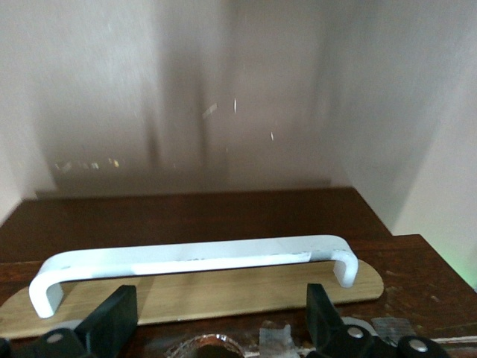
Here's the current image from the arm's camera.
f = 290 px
Q: Identify whether the white handle at <194, 261> is left or right of the gripper in the image.
A: left
Q: up or down in the cam view to aim at the white handle at <194, 261>
A: up
